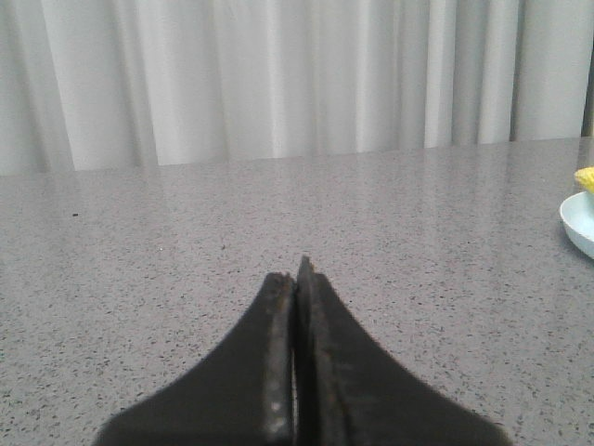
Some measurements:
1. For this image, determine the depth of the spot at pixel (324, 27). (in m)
0.662 m
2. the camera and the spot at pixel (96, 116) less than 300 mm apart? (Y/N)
N
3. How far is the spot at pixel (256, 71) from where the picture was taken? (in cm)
67.2 cm
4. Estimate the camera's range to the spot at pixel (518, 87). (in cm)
72.2 cm
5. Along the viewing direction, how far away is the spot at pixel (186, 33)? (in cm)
64.8 cm
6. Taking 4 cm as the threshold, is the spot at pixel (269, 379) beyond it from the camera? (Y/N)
Y
